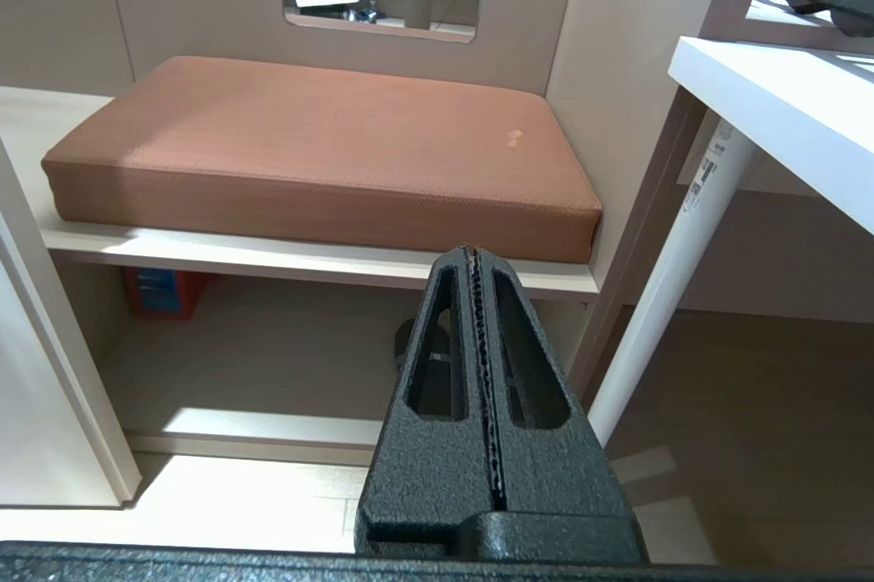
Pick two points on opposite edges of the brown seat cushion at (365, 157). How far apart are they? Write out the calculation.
Real span ≈ 66.0 cm
Edges: (70, 133), (585, 176)
Span in pixels = sqrt((585 - 70)^2 + (176 - 133)^2) = 517 px
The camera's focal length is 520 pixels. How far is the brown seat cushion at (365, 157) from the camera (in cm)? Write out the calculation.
Distance from the camera = focal length * real span / span in pixels = 520 * 66.0 / 517 = 66.4 cm
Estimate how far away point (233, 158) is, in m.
0.632
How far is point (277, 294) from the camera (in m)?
1.098
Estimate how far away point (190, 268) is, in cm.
63.0
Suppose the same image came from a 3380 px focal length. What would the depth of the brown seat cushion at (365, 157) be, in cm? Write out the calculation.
Distance from the camera = focal length * real span / span in pixels = 3380 * 66.0 / 517 = 431.5 cm
